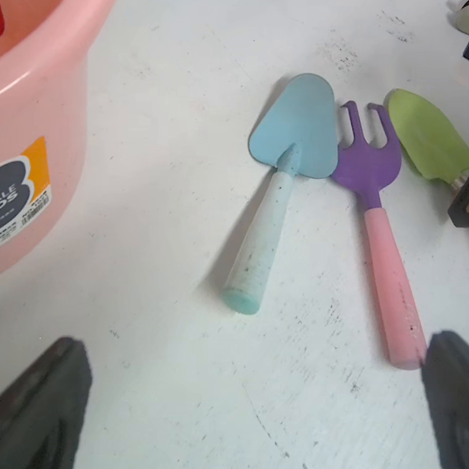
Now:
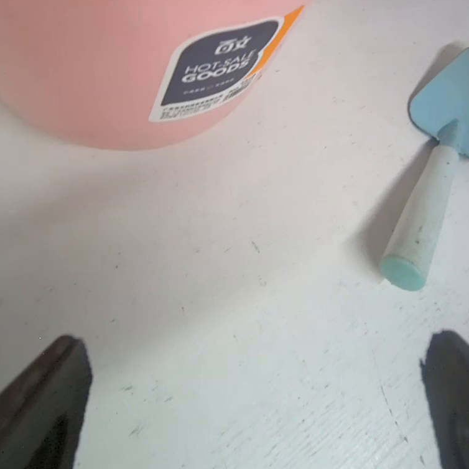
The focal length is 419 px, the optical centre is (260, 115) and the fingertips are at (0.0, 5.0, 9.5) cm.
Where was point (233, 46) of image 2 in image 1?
out of view
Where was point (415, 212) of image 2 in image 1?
[248, 243]
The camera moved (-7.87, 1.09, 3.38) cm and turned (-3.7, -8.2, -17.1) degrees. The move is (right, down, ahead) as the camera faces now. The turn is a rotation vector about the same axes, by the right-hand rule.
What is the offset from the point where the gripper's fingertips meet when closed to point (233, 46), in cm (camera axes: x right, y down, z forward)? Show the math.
Same point in image 1: out of view, so can't triangulate
Estimated depth ≈ 14.5 cm
Right of the camera ≈ -0.9 cm
Down from the camera ≈ -2.2 cm
Offset = (right, down, depth) − fingertips = (-0.9, -2.2, 14.5) − (0.0, 5.0, 9.5) = (-0.9, -7.2, 5.0) cm
Between the fingers? no
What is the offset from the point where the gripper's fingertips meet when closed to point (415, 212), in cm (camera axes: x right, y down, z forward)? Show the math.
Same point in image 1: (248, 243)
Lens distortion: small
Without the rotation = (248, 243) rotated by (3.7, 8.2, 17.1) degrees = (274, 214)
Parallax in x = 274 − 415 = -141 px
Pixels from centre = 274 − 260 = 14 px
Depth = (focal length × move right − pixels from centre × move ahead) / parallax = (419 × (-7.87) − 14 × 3.38) / (-141) = (-3297.53 − 47.32) / (-141) = -3344.85 / (-141) = 23.7 cm
Right of the camera ≈ 8.8 cm
Down from the camera ≈ 5.2 cm
Offset = (right, down, depth) − fingertips = (8.8, 5.2, 23.7) − (0.0, 5.0, 9.5) = (8.8, 0.2, 14.2) cm
Between the fingers? no
